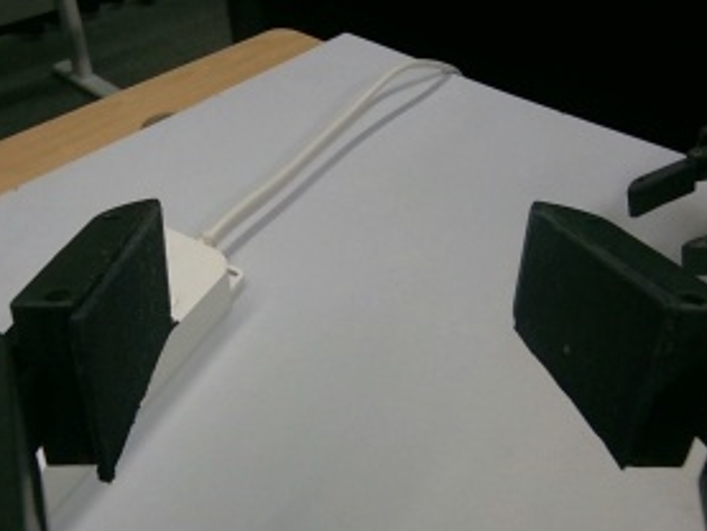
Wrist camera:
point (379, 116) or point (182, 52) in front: point (379, 116)
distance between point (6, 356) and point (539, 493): 258 millimeters
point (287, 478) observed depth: 257 millimeters
